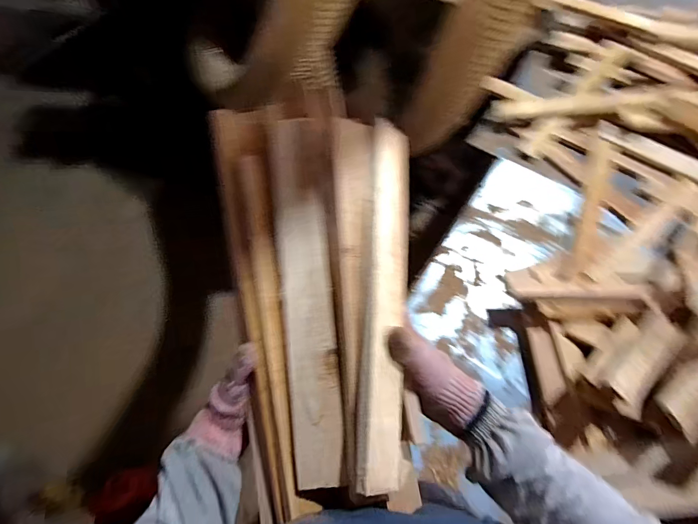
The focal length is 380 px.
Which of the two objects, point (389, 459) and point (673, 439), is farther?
point (673, 439)

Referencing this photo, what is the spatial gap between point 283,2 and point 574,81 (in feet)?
2.780

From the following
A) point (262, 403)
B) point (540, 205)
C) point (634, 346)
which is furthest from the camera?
point (540, 205)

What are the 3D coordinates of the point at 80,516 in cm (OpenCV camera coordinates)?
(-56.3, 53.5, 79.6)

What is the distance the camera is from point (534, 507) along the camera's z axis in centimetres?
36.9

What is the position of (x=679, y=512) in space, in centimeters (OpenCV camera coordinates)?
(53.0, 40.1, 60.7)

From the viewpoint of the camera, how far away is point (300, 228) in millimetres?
428

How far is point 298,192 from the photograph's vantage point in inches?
17.13

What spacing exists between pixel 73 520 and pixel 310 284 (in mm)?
821

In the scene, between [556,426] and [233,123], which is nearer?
[233,123]

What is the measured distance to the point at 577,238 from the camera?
94.1 cm

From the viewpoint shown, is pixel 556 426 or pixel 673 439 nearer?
pixel 673 439

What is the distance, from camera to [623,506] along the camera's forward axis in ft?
1.122

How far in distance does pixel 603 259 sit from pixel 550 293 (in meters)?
0.195

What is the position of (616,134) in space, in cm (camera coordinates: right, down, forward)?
(72.4, -34.5, 102.4)

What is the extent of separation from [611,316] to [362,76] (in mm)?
975

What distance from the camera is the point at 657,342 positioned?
66.0 centimetres

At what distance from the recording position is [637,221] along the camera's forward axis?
36.38 inches

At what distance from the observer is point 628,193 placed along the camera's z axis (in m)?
0.967

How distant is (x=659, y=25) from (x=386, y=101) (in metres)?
0.837

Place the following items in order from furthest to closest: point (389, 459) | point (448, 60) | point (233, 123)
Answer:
point (448, 60)
point (233, 123)
point (389, 459)

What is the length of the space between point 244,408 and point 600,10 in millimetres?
1434

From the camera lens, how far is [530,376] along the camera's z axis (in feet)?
2.606
